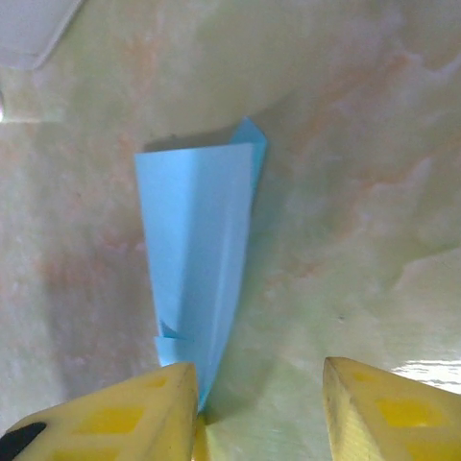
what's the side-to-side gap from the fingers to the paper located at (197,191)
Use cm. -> Left: 2.8 centimeters
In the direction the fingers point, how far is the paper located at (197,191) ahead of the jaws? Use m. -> 0.101 meters
